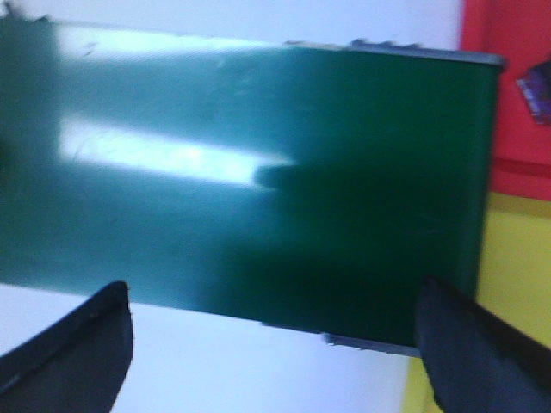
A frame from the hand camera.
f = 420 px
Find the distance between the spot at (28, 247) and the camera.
22.6 cm

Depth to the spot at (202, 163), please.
22.1 cm

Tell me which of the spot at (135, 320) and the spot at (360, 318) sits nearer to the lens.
the spot at (360, 318)

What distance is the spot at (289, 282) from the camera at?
22.2 cm

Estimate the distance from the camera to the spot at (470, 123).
21.6 cm

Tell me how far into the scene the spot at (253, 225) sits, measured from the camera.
22.2 cm

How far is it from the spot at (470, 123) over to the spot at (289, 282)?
12.3 cm

